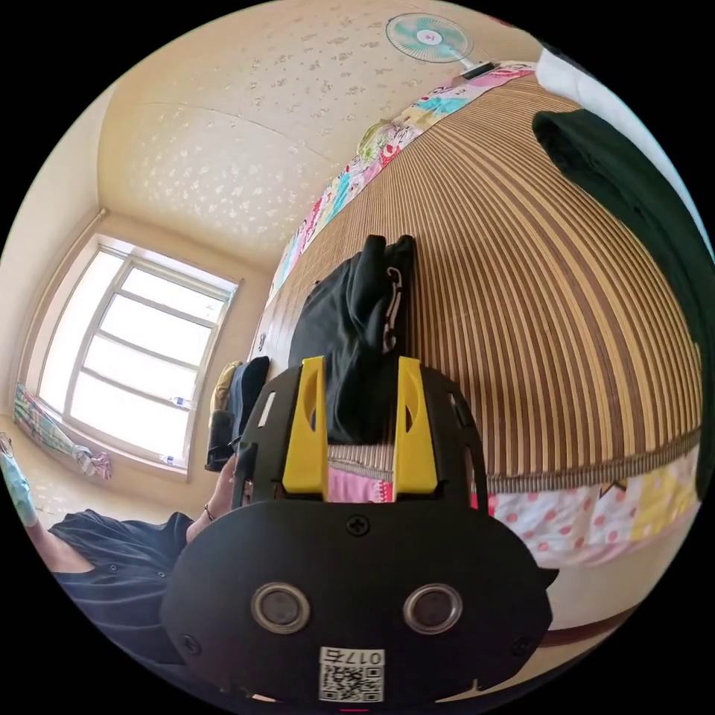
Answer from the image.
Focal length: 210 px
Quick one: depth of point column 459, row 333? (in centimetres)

Roughly 18.0 cm.

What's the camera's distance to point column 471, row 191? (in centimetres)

Roughly 20.5 cm.

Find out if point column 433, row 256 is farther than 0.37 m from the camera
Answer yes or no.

No.

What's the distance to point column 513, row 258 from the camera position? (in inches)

Roughly 5.8 in.

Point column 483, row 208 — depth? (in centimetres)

Roughly 18.5 cm.

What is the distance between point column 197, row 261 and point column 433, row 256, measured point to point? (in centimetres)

Roughly 236.1 cm.

